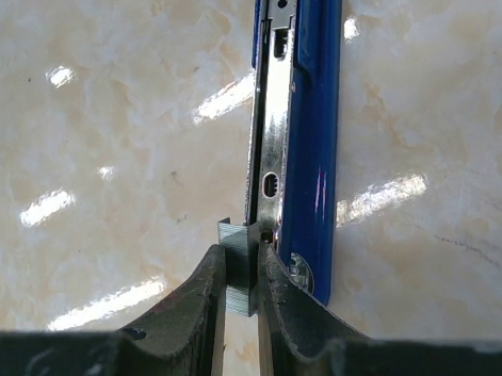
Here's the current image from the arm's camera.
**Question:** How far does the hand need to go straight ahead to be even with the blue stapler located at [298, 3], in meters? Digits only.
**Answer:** 0.078

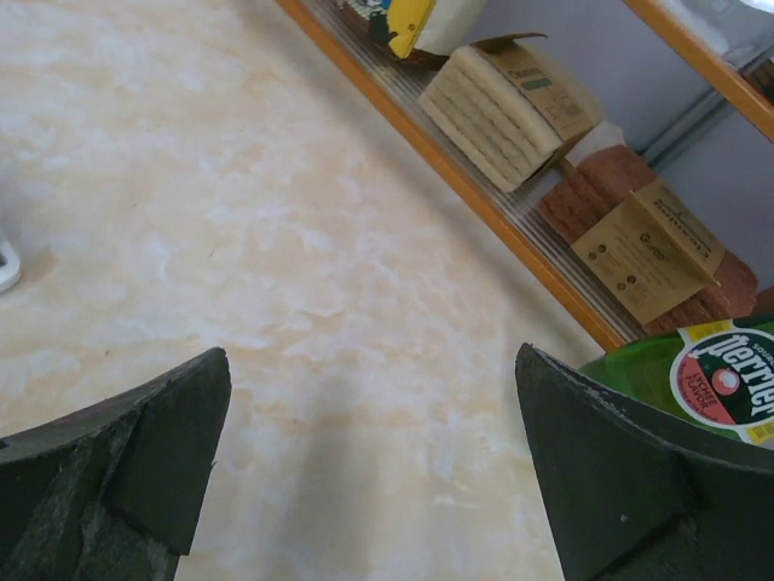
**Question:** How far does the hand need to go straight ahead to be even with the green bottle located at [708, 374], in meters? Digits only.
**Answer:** 0.018

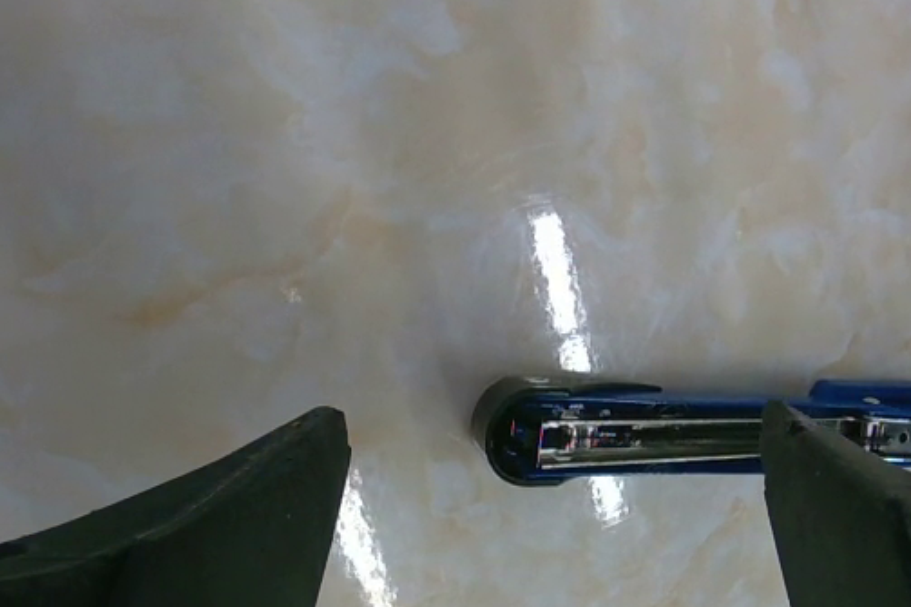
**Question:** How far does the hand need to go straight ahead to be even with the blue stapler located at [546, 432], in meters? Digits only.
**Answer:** 0.020

